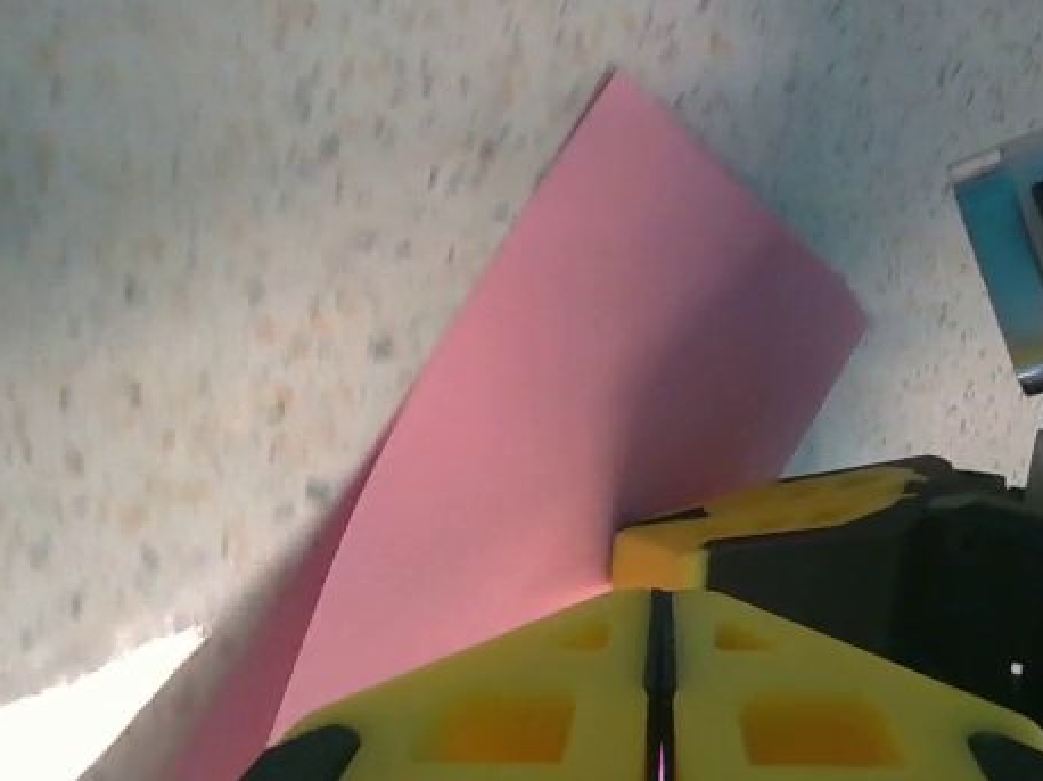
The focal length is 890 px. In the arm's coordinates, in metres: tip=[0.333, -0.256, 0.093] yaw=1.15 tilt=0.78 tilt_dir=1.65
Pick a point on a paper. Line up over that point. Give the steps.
Paper: pixel (606, 379)
Going straight down, the gripper lands at: (358, 459)
Gap right in the picture ≈ 0.054 m
Gap up in the picture ≈ 0.007 m
Picture right, in the arm's axes = (cos(yaw), sin(yaw)) = (cos(1.15), sin(1.15)) = (0.408, 0.913)
Picture up, in the arm's axes = (-sin(yaw), cos(yaw)) = (-0.913, 0.408)
Move = gap right × picture right + gap up × picture up = 0.054 × (0.408, 0.913) + 0.007 × (-0.913, 0.408) = (0.016, 0.052) m
New position = tip + move = (0.333, -0.256) + (0.016, 0.052) = (0.349, -0.204) m
Distance to move = √(0.016² + 0.052²) = 0.054 m
Lined up before moving (within 0.02 m)? 0.054 ≥ 0.02, so no
